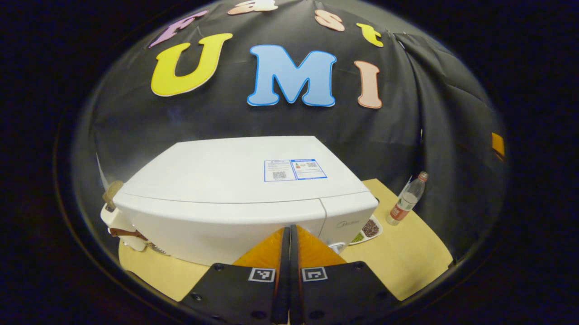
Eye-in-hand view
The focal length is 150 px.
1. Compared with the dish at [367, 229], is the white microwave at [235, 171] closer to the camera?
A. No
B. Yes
B
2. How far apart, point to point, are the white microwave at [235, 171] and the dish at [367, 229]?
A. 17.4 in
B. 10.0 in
A
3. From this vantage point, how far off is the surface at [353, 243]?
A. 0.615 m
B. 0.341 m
B
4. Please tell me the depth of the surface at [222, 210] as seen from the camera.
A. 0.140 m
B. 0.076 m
A
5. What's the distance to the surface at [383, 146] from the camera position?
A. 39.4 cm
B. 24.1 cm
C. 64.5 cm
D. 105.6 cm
C
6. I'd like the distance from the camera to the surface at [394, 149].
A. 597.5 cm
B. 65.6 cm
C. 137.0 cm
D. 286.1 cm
B
